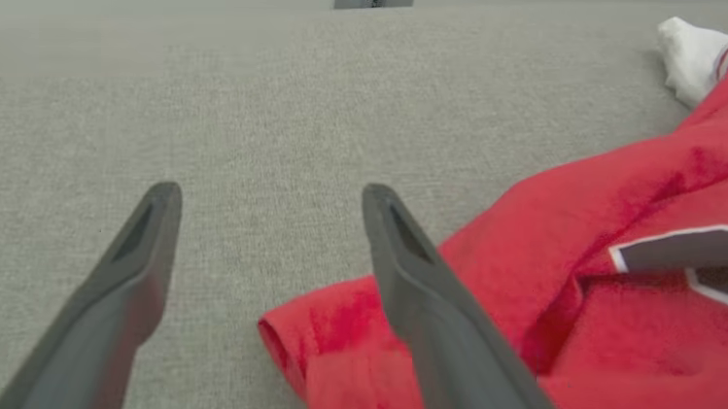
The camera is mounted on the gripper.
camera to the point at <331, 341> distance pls 15.7cm
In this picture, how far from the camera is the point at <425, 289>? 7.9cm
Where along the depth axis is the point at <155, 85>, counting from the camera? 26.1cm
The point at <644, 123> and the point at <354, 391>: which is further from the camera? the point at <644, 123>
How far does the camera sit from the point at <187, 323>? 17.2cm
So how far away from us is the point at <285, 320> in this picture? 15.5cm
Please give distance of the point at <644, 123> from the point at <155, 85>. 27.5cm
